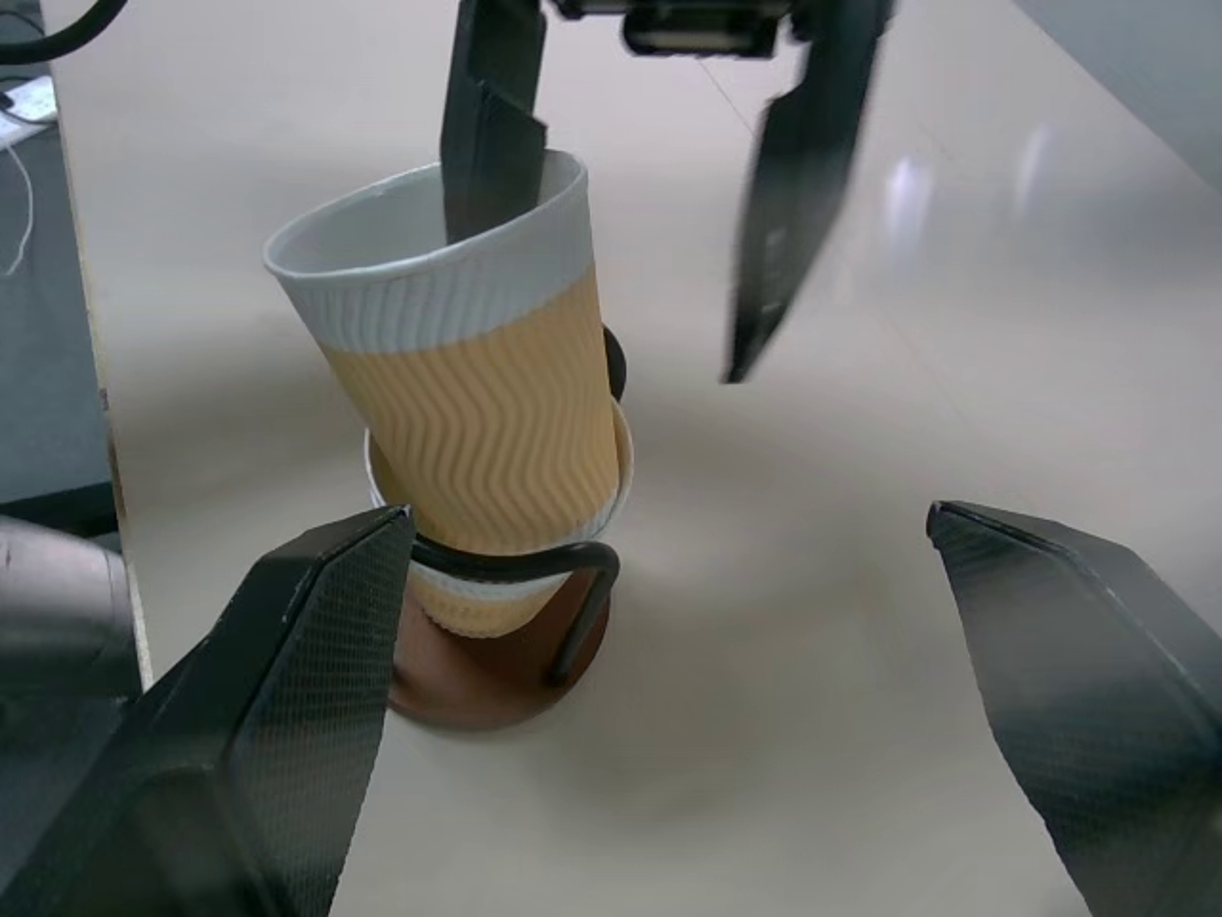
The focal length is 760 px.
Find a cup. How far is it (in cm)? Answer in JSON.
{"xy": [464, 344], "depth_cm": 15.2}
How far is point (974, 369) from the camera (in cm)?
42.4
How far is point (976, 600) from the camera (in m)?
0.092
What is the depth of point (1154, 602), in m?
0.069
